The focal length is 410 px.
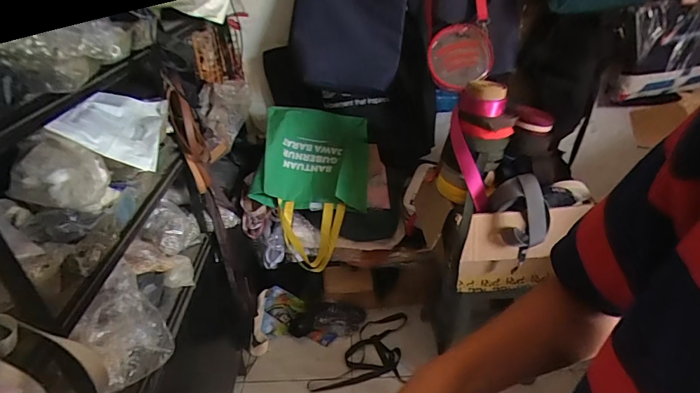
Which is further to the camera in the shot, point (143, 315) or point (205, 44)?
point (205, 44)

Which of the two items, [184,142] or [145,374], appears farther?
[184,142]

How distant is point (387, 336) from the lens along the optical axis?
1.585 m

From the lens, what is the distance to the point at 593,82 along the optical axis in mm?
1457

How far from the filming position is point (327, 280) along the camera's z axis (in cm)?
151.4

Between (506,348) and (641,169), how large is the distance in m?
0.169

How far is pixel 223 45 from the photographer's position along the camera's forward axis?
117.1 centimetres

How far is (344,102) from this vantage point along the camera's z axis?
1509mm

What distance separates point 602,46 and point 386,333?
4.265 ft

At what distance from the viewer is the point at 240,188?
1.294 metres

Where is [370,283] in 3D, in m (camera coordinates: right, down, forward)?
(0.081, 0.340, 1.592)

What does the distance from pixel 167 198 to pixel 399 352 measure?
1001mm

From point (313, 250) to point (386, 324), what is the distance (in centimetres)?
47.0

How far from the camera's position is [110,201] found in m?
0.728

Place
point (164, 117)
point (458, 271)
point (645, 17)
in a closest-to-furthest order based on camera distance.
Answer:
point (164, 117) → point (458, 271) → point (645, 17)

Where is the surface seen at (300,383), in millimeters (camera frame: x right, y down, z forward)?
(-175, 666, 1451)

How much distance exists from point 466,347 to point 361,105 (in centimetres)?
123.0

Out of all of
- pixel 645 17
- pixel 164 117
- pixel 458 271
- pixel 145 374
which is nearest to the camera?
pixel 145 374

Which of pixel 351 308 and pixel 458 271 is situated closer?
pixel 458 271

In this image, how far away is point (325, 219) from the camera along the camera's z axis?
137.8 centimetres

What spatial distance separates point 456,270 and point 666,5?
1.135 metres

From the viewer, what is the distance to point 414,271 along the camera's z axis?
5.243ft

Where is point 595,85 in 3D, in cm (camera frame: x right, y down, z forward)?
(88.6, -40.0, 147.3)
